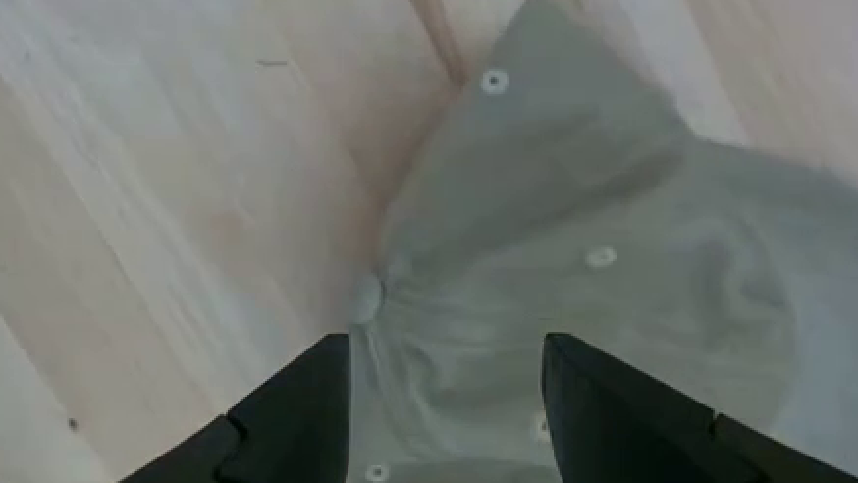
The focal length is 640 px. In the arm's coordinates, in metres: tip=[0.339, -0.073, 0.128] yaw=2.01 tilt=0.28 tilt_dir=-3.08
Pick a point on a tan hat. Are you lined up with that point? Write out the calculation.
Tan hat: at (676, 317)
Going straight down, the gripper lands at: (389, 282)
Offset right in the picture ≈ 0.090 m
Offset up in the picture ≈ -0.011 m
Picture right, in the arm's axes = (cos(yaw), sin(yaw)) = (cos(2.01), sin(2.01)) = (-0.425, 0.905)
Picture up, in the arm's axes = (-sin(yaw), cos(yaw)) = (-0.905, -0.425)
Move = offset right × picture right + offset up × picture up = 0.090 × (-0.425, 0.905) + (-0.011) × (-0.905, -0.425) = (-0.028, 0.086) m
Goal = tip + move = (0.339, -0.073) + (-0.028, 0.086) = (0.311, 0.013) m
Distance to move = √((-0.028)² + 0.086²) = 0.090 m
Lined up (within 0.02 m)? 0.090 ≥ 0.02, so no
